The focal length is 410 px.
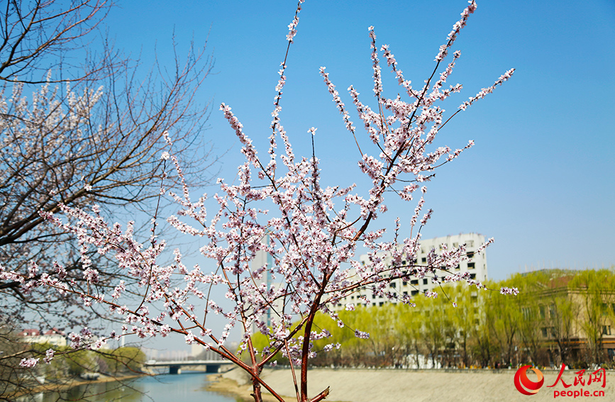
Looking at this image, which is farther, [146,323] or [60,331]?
[60,331]

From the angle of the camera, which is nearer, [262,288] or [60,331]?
[262,288]

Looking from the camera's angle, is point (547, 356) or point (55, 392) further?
point (547, 356)

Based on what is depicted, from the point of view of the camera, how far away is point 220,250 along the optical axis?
3492 millimetres

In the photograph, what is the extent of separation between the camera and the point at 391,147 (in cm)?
315

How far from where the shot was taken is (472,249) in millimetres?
54781

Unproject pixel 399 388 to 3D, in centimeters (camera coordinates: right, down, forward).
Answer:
(718, 1474, 3203)

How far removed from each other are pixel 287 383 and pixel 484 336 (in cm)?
2152

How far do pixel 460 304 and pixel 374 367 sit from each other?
42.6 feet

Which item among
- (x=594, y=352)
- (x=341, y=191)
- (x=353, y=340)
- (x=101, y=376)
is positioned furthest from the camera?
(x=353, y=340)

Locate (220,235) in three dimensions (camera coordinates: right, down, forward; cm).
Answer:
(-76, 30, 359)

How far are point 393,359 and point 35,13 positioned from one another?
42829 millimetres

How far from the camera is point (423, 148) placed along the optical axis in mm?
3248

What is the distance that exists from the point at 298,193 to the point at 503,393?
28147 millimetres

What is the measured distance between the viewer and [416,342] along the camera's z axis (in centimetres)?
3834

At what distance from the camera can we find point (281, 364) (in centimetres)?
5778

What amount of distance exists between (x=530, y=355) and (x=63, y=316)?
3224 cm

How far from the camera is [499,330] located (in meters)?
31.5

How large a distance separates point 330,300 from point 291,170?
3.57 feet

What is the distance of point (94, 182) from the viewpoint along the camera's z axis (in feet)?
18.1

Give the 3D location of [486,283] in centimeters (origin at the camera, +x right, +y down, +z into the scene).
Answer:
(1420, 656, 3231)

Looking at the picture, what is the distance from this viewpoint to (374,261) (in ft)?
11.4

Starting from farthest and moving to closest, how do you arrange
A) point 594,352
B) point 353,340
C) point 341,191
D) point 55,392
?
point 353,340
point 594,352
point 55,392
point 341,191
